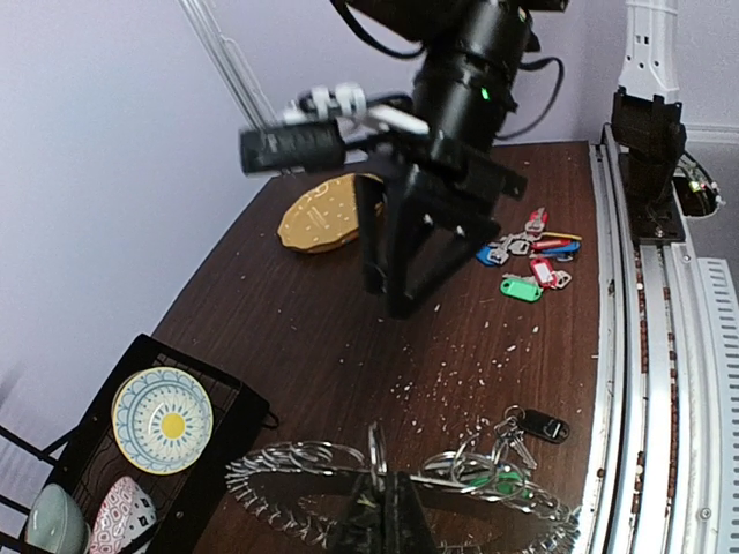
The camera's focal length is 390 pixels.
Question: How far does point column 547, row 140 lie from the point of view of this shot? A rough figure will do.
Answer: 61 cm.

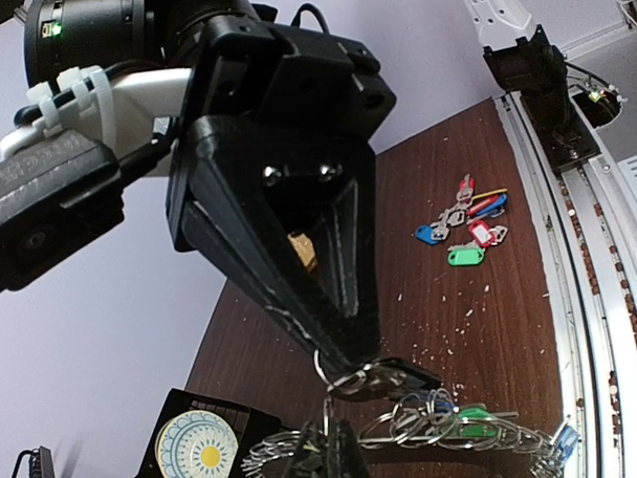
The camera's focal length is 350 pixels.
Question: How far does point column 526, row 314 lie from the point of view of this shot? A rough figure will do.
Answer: 29 cm.

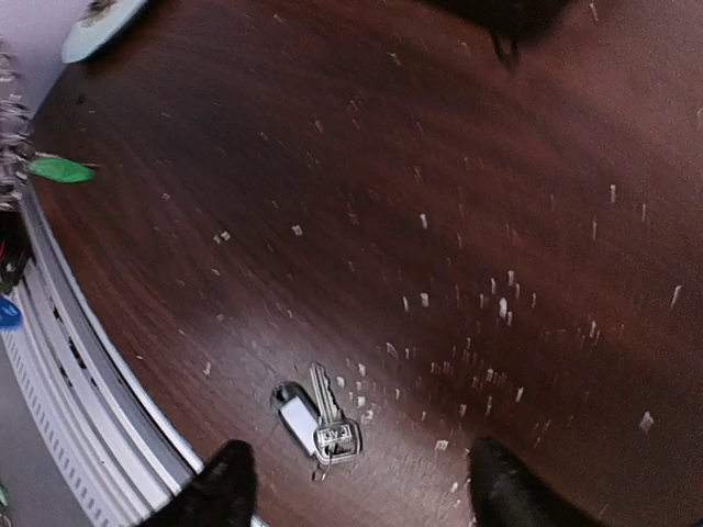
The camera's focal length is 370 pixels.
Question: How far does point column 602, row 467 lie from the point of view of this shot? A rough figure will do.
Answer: 14 cm.

